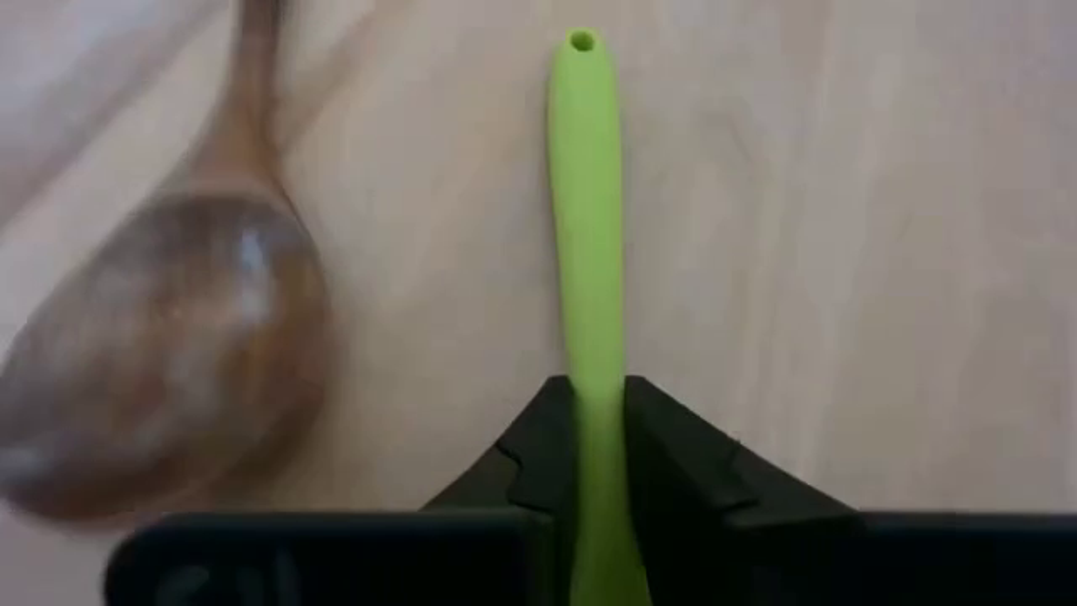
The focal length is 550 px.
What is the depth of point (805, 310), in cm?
11.3
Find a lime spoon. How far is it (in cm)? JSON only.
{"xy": [586, 201], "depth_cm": 11.6}
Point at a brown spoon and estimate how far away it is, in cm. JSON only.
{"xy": [160, 364], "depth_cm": 9.4}
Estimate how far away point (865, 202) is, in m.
0.125
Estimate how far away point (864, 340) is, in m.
0.111
